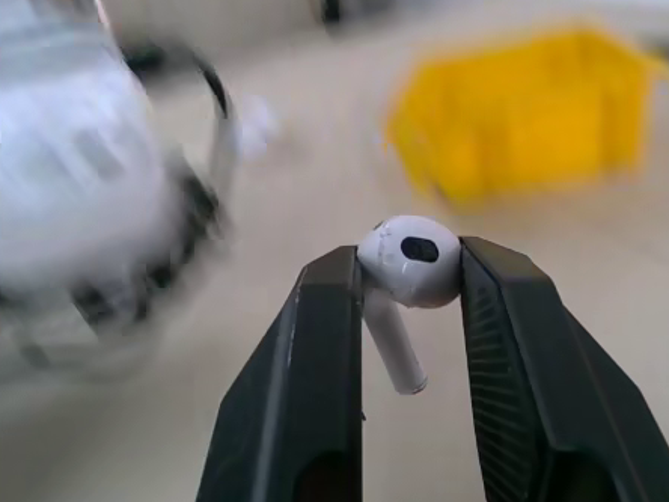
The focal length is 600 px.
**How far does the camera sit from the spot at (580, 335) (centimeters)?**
approximately 6.6 cm

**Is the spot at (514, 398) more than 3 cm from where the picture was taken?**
yep

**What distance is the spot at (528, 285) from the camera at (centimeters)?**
approximately 7.3 cm

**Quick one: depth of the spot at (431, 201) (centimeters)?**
approximately 43.3 cm

